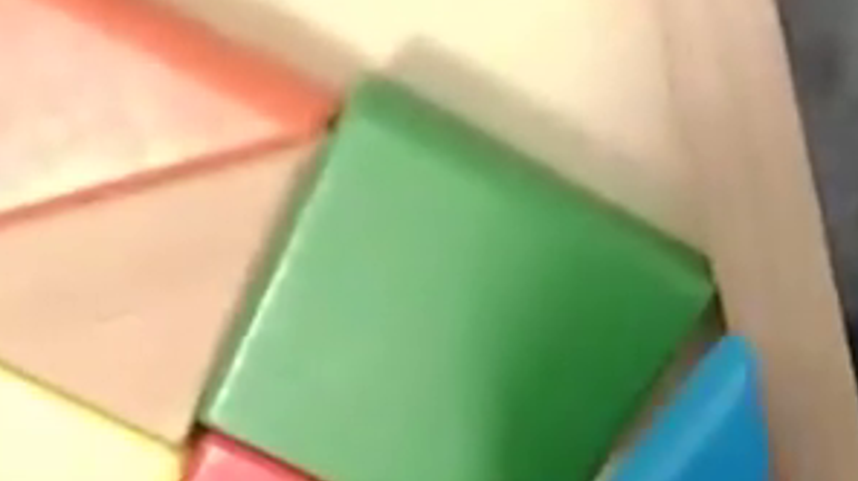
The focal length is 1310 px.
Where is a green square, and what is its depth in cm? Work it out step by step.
Location: (459, 328)
Endpoints: (282, 243), (618, 431)
Span in the image = √((618 − 282)² + (431 − 243)²) = 385 px
Physical span ≈ 3.8 cm
Depth = focal length × physical span / span in the image = 1310 × 3.8 / 385 = 12.9 cm
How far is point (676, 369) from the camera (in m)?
0.136
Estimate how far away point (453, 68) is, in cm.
12.7
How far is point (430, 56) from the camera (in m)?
0.127
